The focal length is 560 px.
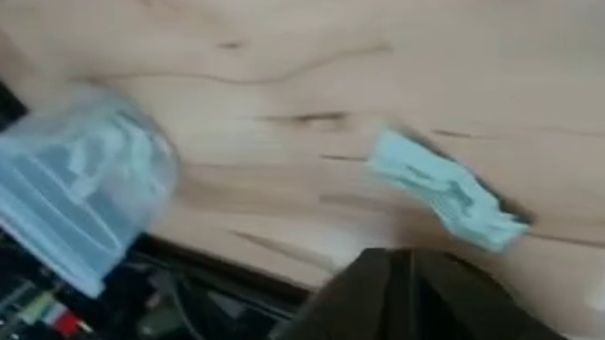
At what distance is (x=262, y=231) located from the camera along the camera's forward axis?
344 millimetres

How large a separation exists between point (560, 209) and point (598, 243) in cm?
1.7

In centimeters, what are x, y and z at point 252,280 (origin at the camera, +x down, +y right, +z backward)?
(8.1, -3.6, -41.6)

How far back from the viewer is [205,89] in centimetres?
25.5

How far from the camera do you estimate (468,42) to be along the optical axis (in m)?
0.142

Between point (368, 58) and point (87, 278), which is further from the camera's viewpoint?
point (87, 278)

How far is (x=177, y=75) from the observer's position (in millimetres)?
261

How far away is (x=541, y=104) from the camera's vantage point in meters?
0.142

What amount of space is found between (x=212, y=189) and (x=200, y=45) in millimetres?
132

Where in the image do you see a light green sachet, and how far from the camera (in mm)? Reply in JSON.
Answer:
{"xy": [442, 189], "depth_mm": 189}

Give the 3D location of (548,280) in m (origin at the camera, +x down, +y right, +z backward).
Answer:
(0.040, 0.089, -0.195)

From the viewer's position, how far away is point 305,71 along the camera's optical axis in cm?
19.7

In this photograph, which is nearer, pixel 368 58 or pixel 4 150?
pixel 368 58

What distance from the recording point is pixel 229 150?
0.285m

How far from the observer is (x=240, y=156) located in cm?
28.4

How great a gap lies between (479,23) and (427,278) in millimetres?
76

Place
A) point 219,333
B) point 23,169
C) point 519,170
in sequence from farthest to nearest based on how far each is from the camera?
1. point 219,333
2. point 23,169
3. point 519,170

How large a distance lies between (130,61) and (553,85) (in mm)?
210
